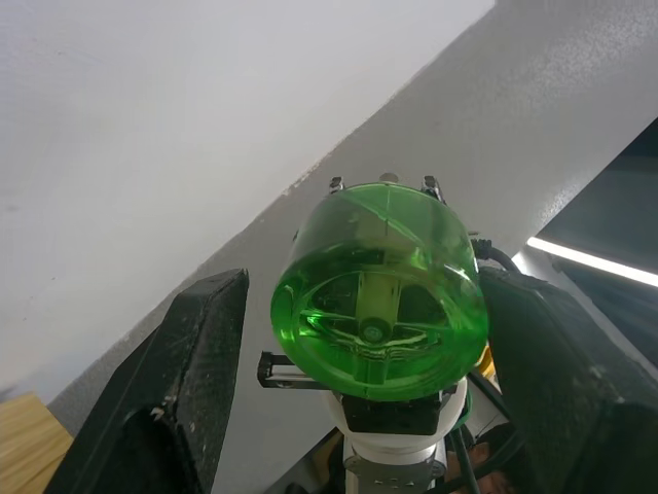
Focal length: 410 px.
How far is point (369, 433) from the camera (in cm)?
17.1
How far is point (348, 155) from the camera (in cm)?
64.2
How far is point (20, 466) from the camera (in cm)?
40.3
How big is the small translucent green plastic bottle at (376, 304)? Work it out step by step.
True size ~ 5.5 cm
Opposite edges: (352, 188), (396, 399)
Size in the image = sqrt((396 - 352)**2 + (399 - 188)**2) = 216 px
